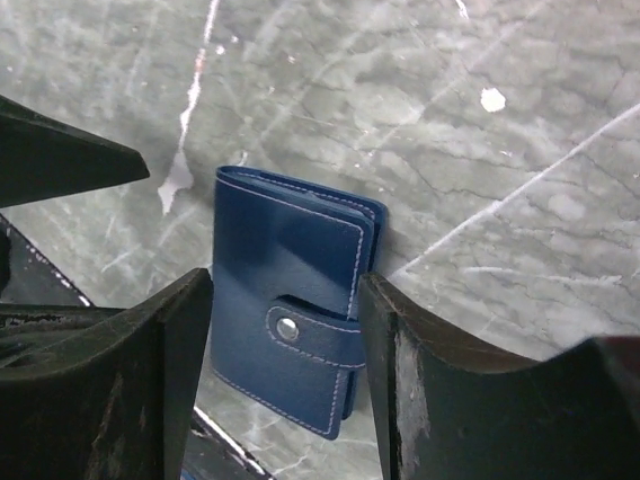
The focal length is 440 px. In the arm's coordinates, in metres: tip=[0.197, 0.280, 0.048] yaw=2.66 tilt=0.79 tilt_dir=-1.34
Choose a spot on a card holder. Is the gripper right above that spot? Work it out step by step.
Card holder: pixel (296, 242)
Going straight down, the gripper lands at: (319, 256)
Offset right in the image ≈ -0.010 m
Offset up in the image ≈ 0.004 m
Image right, in the arm's axes = (cos(yaw), sin(yaw)) = (cos(2.66), sin(2.66)) = (-0.886, 0.463)
Image up, in the arm's axes = (-sin(yaw), cos(yaw)) = (-0.463, -0.886)
Move = offset right · image right + offset up · image up = -0.010 · (-0.886, 0.463) + 0.004 · (-0.463, -0.886) = (0.007, -0.008) m
New position = tip + move = (0.197, 0.280) + (0.007, -0.008) = (0.204, 0.272) m
Distance to move = √(0.007² + (-0.008)²) = 0.011 m
Lined up (within 0.02 m)? 0.011 < 0.02, so yes
